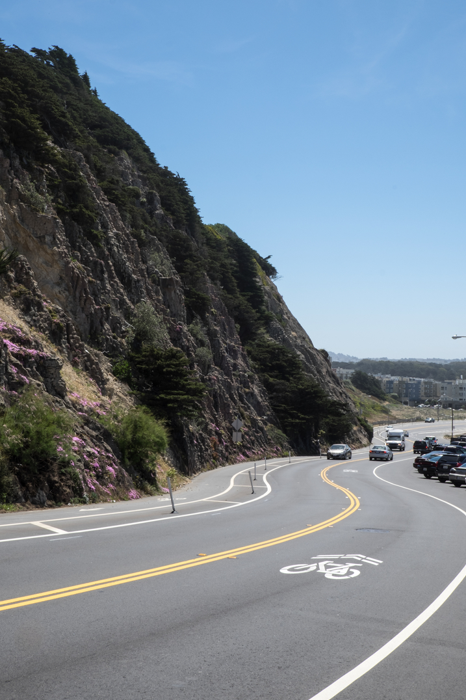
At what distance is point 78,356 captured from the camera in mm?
28513

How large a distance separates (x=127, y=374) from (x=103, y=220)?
12.0 meters

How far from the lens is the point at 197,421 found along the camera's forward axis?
39.9 meters

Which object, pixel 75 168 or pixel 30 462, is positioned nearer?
pixel 30 462

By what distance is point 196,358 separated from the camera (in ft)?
144

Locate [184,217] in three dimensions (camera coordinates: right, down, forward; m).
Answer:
(-4.87, -13.37, 58.99)

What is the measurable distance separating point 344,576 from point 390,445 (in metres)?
62.1

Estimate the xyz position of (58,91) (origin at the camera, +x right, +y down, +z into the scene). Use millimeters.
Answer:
(-17093, -25250, 56911)

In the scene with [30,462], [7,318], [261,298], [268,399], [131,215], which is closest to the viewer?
[30,462]

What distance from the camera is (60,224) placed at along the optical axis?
31.8 meters

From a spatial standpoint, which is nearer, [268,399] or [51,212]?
[51,212]

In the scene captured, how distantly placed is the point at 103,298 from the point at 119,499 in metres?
17.4

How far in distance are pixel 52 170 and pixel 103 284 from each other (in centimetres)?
730

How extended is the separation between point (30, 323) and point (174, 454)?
11553mm

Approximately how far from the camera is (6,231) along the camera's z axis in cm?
2895

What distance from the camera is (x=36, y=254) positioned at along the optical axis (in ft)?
98.4

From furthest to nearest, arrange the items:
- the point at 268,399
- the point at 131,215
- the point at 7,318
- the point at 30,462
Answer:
the point at 268,399 → the point at 131,215 → the point at 7,318 → the point at 30,462

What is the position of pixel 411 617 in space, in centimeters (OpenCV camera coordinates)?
(202, 303, 665)

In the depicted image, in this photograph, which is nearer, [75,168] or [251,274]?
[75,168]

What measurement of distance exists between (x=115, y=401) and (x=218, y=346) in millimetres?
21924

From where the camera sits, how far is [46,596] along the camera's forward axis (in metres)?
6.80

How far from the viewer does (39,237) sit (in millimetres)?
30231

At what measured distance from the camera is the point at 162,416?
32389mm
